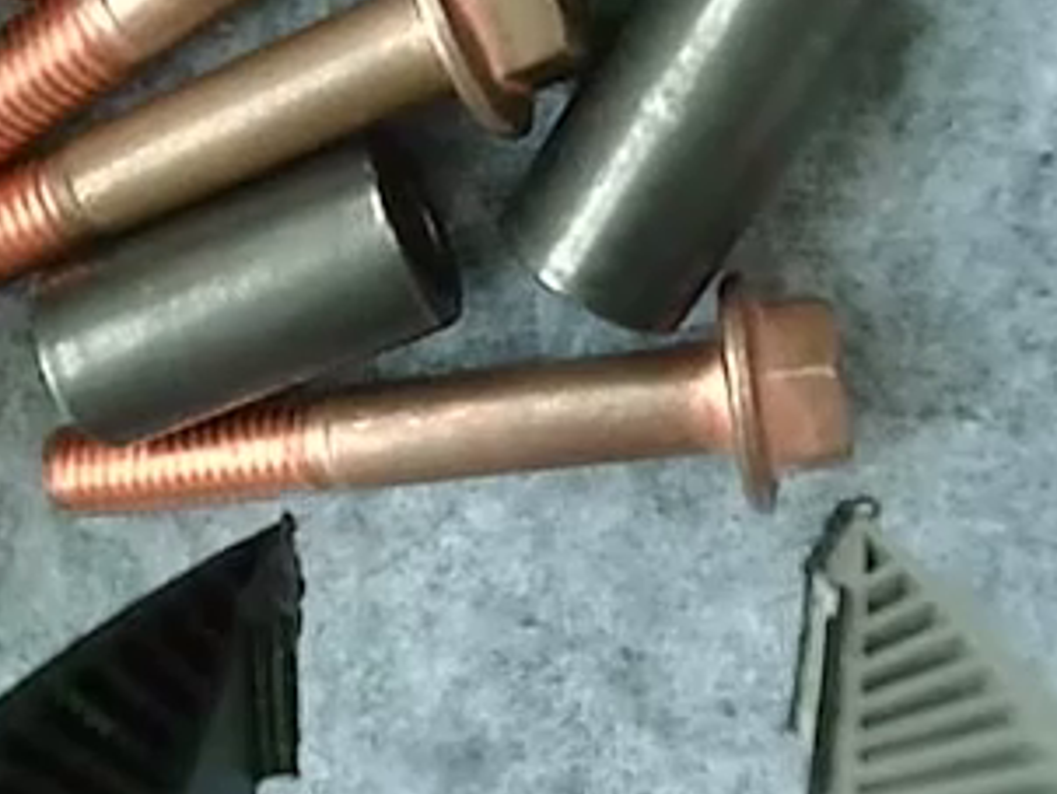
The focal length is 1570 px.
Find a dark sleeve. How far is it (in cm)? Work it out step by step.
Pixel: (246, 299)
Edges: (43, 378), (436, 221)
Span in the image = √((436 − 43)² + (378 − 221)²) = 423 px
Actual span ≈ 3.7 cm
Depth = focal length × actual span ÷ span in the image = 1570 × 3.7 ÷ 423 = 13.7 cm
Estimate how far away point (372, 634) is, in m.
0.160
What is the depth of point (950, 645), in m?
0.106
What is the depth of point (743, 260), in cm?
14.0
